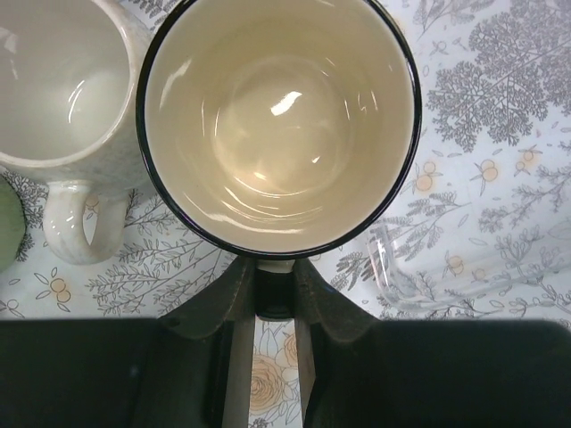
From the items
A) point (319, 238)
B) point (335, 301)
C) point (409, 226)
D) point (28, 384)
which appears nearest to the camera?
point (28, 384)

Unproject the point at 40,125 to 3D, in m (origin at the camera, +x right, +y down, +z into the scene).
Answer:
(-0.122, -0.047, 0.178)

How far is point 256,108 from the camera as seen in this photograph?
0.457ft

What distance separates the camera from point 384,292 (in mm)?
240

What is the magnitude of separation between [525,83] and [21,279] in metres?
0.36

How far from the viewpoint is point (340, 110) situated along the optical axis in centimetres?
13.4

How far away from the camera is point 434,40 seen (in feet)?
0.76

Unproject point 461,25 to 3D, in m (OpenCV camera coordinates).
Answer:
(0.123, -0.129, 0.232)

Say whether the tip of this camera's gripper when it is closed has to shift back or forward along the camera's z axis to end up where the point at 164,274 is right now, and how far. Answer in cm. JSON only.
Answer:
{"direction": "forward", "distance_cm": 8.1}

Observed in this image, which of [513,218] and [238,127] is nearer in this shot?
[238,127]

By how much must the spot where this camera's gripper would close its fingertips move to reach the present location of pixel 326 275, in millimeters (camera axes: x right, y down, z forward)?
(33, 21, 87)

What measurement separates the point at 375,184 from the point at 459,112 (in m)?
0.16

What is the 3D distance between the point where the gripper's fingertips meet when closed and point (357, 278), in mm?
107

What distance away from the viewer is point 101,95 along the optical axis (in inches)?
8.67

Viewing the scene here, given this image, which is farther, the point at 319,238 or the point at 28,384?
the point at 319,238

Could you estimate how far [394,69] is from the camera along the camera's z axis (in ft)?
0.35

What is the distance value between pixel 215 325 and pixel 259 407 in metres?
0.20

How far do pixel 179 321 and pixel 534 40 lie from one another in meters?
0.29

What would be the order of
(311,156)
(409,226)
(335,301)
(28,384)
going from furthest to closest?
(409,226) → (311,156) → (335,301) → (28,384)

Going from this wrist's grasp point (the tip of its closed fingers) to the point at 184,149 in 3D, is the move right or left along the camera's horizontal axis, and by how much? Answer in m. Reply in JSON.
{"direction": "left", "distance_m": 0.032}

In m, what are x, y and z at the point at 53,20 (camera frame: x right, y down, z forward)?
(-0.101, -0.088, 0.155)

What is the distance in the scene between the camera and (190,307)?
86mm

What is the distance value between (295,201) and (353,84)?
0.05 meters

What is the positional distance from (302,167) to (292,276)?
0.145ft

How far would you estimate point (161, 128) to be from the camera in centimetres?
11.6

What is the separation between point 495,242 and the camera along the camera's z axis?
0.24 meters

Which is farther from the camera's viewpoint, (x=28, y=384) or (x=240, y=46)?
(x=240, y=46)
